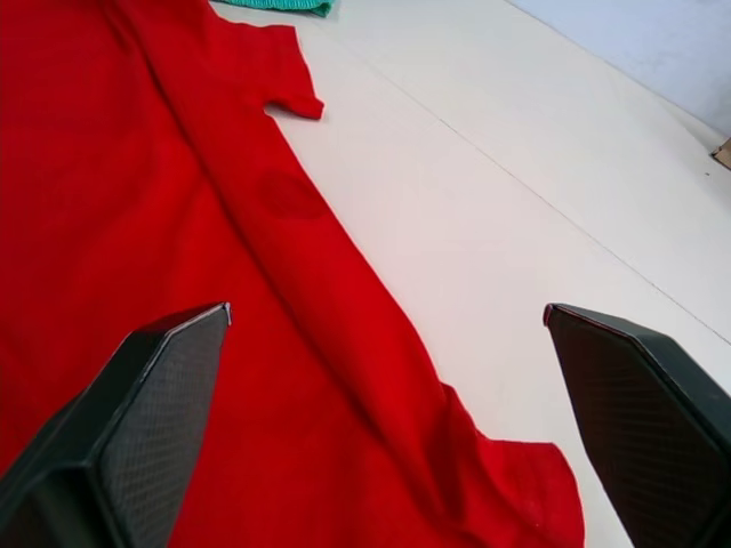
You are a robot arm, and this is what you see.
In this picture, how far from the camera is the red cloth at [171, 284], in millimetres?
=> Around 188 millimetres.
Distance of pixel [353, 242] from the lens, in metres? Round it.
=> About 0.23 metres.
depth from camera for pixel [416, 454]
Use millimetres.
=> 164 millimetres.
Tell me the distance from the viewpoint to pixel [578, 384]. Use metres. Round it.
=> Around 0.09 metres.
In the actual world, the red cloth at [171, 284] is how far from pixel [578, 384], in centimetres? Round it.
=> It's about 16 centimetres.
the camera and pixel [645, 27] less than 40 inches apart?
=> Yes
